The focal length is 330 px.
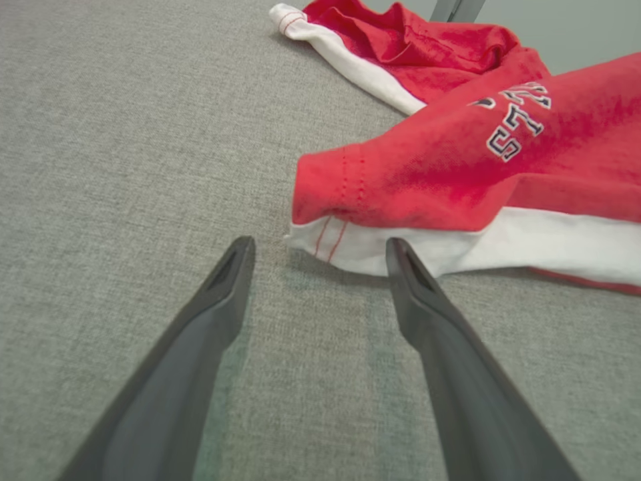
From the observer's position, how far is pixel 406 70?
183 mm

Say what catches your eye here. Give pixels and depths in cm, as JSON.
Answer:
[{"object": "garment", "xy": [483, 174], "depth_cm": 12.2}]

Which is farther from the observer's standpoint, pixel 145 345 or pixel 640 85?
pixel 640 85

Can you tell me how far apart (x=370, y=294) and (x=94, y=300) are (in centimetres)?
9.3

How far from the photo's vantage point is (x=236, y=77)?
0.176m

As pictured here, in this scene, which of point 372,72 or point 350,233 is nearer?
point 350,233

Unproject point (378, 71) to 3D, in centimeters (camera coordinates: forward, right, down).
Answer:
(18.4, 3.3, -9.7)

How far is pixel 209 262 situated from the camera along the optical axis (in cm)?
11.6

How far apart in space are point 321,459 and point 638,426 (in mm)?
118

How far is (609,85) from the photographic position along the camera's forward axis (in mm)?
142

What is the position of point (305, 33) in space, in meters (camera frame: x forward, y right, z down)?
(0.194, -0.009, -0.127)

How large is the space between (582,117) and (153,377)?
183mm

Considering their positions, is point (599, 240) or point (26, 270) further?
point (599, 240)

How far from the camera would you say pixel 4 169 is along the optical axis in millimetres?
118

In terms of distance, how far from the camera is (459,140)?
112 mm

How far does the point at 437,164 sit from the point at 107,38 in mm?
198

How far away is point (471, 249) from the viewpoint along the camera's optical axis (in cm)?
12.6

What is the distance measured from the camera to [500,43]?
0.195 meters
